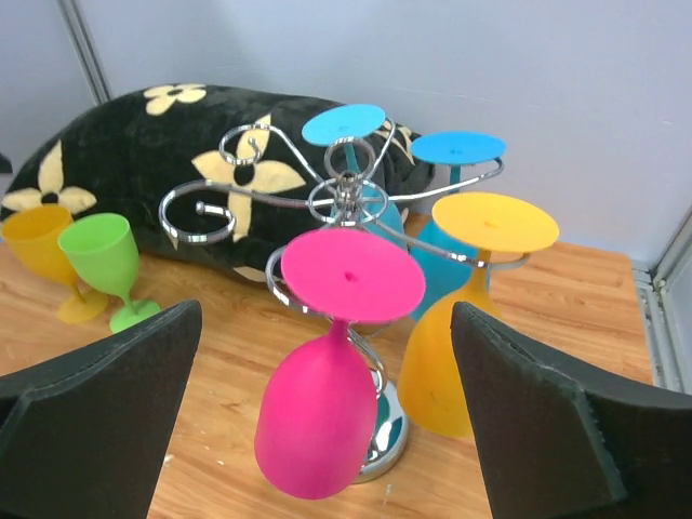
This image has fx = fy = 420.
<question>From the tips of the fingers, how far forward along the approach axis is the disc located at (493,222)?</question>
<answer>102 mm more.</answer>
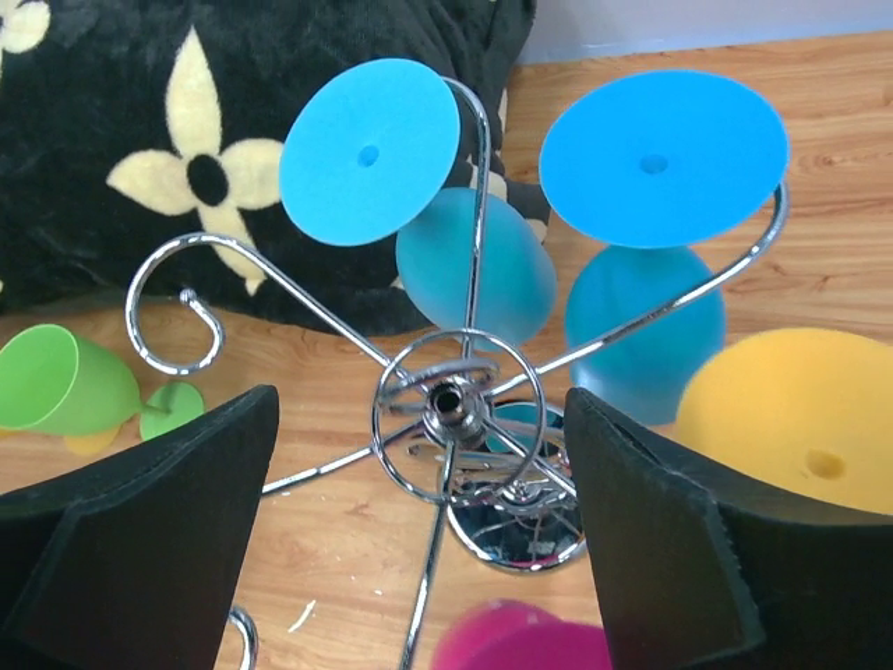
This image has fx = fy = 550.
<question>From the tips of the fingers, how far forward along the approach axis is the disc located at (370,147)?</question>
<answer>100 mm more.</answer>
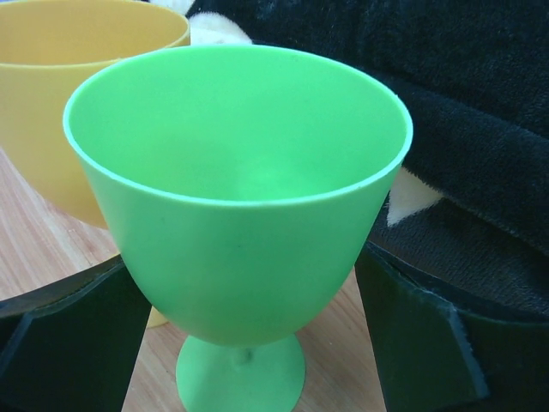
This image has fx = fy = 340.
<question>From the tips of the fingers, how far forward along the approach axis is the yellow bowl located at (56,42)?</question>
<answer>73 mm more.</answer>
